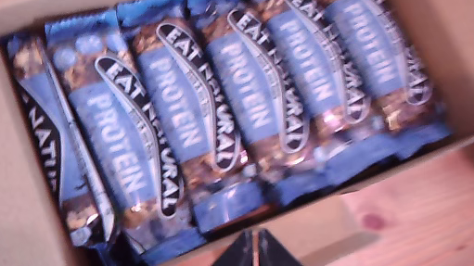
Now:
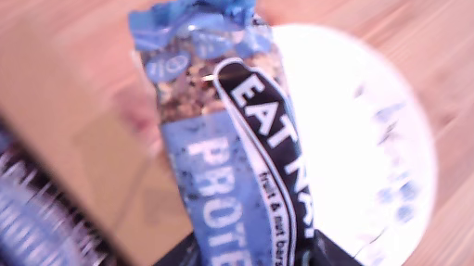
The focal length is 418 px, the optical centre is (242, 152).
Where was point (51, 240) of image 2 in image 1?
[389, 49]
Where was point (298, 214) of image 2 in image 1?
moved
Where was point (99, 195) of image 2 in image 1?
[473, 7]
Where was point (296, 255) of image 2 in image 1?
moved
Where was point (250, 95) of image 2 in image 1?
out of view
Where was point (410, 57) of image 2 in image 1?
out of view
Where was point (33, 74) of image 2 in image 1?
out of view
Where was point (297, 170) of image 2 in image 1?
out of view
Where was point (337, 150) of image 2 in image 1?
out of view
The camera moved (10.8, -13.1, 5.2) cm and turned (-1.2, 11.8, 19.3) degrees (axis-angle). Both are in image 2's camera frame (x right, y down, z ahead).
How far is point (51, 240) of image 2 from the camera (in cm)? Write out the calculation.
In image 1: (389, 49)
Lens distortion: small
Without the rotation = (389, 49) rotated by (1.2, -11.8, -19.3) degrees = (258, 17)
Parallax in y = 17 - 240 = -223 px
Pixels from centre = 17 - 152 = -135 px
Depth = (focal length * move down - pixels from centre * move ahead) / parallax = (418 * (-13.1) - (-135) * 5.2) / (-223) = (-5475.8 - (-702)) / (-223) = -4773.8 / (-223) = 21.4 cm
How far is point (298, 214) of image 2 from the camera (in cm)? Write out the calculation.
In image 1: it moved, so can't triangulate
Estimated depth ≈ 11.4 cm
